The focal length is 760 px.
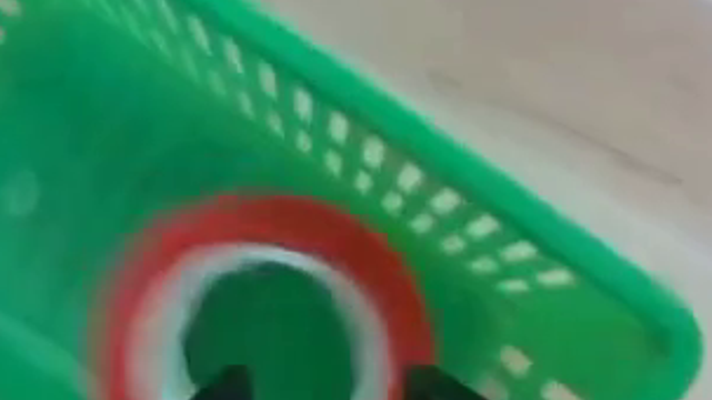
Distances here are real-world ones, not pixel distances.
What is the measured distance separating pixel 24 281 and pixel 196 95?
0.058 meters

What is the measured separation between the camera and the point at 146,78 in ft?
0.553

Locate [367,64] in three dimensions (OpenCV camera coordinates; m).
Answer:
(0.002, -0.029, 0.172)

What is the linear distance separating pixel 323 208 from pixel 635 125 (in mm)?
73

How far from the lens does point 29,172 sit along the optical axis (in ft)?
0.552

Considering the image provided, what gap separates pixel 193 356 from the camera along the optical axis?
0.516 ft

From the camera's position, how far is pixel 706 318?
6.69 inches

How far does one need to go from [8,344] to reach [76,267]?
24 mm

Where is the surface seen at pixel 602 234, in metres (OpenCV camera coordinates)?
(0.052, 0.008, 0.170)

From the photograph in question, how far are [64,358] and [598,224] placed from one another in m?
0.122

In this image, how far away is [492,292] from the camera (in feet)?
0.522

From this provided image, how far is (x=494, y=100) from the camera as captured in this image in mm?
171

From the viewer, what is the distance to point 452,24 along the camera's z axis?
0.174m

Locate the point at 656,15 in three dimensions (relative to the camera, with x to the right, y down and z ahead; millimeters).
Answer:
(63, -39, 175)

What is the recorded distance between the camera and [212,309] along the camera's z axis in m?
0.158

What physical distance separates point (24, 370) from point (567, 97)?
135 millimetres

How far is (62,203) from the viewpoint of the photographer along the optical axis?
168 mm
